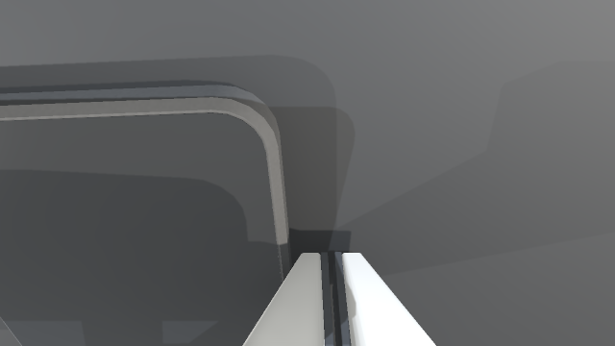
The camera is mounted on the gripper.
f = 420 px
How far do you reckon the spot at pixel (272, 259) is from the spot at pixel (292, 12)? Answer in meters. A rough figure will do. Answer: 0.05 meters
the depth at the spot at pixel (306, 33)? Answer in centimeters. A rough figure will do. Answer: 7 centimeters
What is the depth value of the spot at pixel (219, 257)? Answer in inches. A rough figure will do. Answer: 3 inches
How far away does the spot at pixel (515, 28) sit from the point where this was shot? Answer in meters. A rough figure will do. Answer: 0.07 meters
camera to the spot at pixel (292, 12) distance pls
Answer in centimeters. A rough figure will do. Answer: 7 centimeters
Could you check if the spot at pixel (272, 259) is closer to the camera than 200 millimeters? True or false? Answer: True
